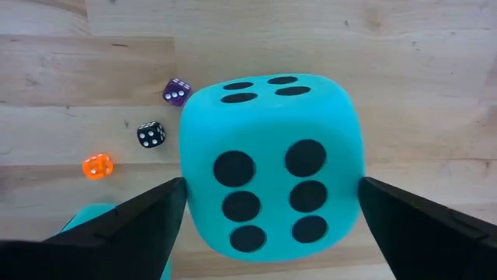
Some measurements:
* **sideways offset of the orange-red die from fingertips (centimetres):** 11.7 left
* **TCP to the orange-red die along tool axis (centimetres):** 6.0
